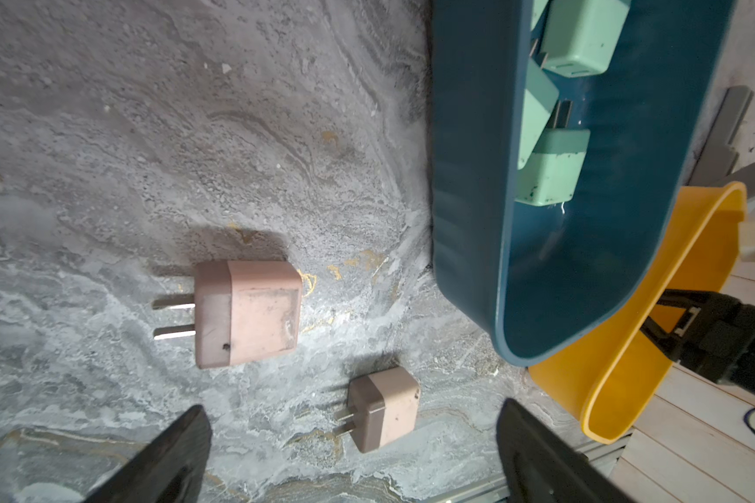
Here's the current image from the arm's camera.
How far in front of the end effector tip, along its axis, is the beige plug at (379, 416) (inches)? Answer in a sentence.
To be level with the beige plug at (379, 416), the gripper must still advance 2.3 inches.
Is the yellow tray at (602, 376) within a radius of 20 inches around the gripper fingertips?
Yes.
How far is the beige plug at (379, 416) laterally from where the fingertips are (inches)? Answer in a sentence.
Seen from the wrist camera, the beige plug at (379, 416) is offset from the fingertips by 0.6 inches to the right.
